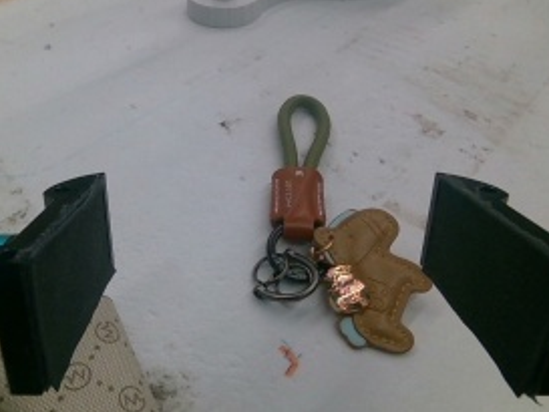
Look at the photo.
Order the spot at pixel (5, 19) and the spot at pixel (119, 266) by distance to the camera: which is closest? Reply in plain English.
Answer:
Of the spot at pixel (5, 19) and the spot at pixel (119, 266), the camera is closer to the spot at pixel (119, 266).
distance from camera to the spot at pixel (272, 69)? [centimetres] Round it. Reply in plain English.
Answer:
The spot at pixel (272, 69) is at a depth of 29 cm.
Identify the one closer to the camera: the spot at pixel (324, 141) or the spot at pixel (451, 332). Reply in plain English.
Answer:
The nearer to the camera, of the spot at pixel (324, 141) and the spot at pixel (451, 332), is the spot at pixel (451, 332).
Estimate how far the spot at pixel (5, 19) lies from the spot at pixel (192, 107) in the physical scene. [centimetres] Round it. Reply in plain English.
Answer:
The spot at pixel (192, 107) and the spot at pixel (5, 19) sit about 19 cm from each other.
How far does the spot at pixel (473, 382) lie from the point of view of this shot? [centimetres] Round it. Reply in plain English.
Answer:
The spot at pixel (473, 382) sits 16 cm from the camera.
